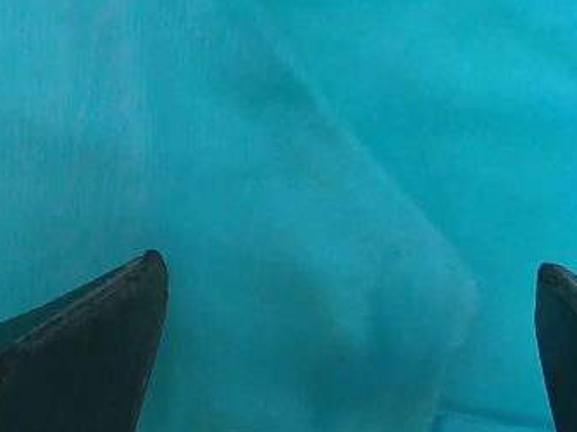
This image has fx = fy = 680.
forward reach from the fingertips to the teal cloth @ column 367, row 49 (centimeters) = 7.8
